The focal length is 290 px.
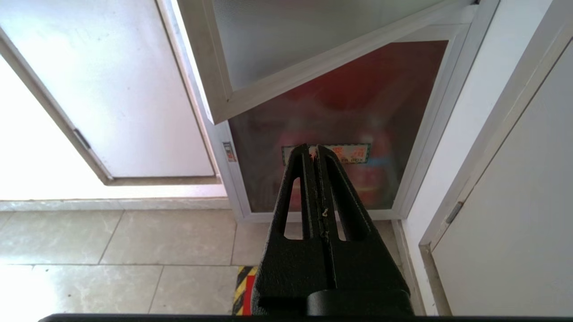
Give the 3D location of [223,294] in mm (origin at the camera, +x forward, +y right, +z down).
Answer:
(1169, -264, 541)

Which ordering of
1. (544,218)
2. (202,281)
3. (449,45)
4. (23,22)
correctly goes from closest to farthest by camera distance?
(544,218)
(449,45)
(23,22)
(202,281)

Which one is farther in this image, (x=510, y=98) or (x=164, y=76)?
(x=164, y=76)

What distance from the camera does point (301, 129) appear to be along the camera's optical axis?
85.7cm

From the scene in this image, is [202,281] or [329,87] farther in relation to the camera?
[202,281]

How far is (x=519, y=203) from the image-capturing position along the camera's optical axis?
1.889ft

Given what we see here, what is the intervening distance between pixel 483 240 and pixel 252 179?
0.70 m

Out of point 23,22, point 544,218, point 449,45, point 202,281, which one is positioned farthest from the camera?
point 202,281

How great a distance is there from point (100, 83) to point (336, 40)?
944mm

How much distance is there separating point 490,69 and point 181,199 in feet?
4.30

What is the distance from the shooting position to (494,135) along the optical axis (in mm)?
647

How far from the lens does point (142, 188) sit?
1.37 meters

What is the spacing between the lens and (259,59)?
0.36 metres

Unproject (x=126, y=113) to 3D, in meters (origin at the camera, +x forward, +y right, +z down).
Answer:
(1.106, -0.622, -0.181)

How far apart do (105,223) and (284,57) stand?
1449 millimetres

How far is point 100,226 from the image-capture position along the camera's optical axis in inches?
55.80

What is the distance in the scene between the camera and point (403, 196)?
3.494 feet

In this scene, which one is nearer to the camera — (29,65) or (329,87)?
(329,87)

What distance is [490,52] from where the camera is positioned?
0.62 metres

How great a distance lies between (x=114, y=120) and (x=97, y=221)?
0.62 metres

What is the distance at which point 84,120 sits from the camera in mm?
1133

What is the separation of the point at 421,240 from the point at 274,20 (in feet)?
3.07

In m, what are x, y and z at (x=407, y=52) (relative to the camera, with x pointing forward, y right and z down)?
(0.679, 0.279, -0.255)
